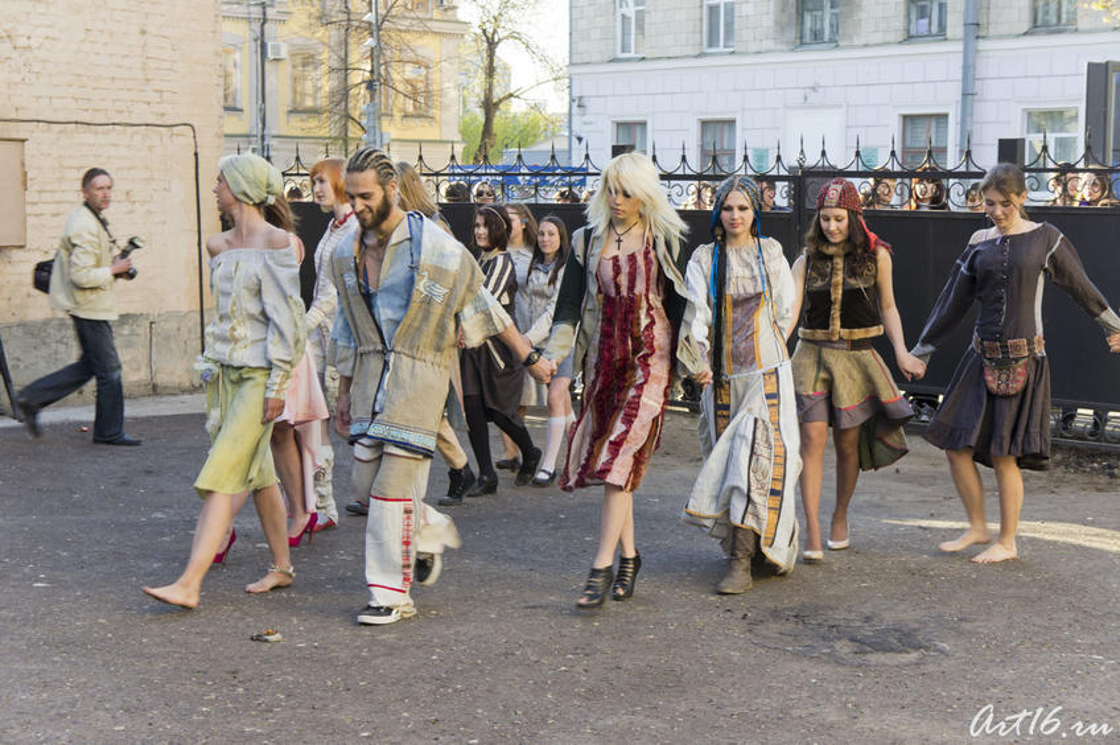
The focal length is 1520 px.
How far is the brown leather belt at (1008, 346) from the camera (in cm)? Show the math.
Edge pixels: (971, 347), (1044, 345)
Real size ≈ 33.6 cm
Size in pixels = sqrt((1044 - 971)^2 + (347 - 345)^2) = 73 px
Depth = focal length * real size / size in pixels = 1520 * 33.6 / 73 = 699.6 cm
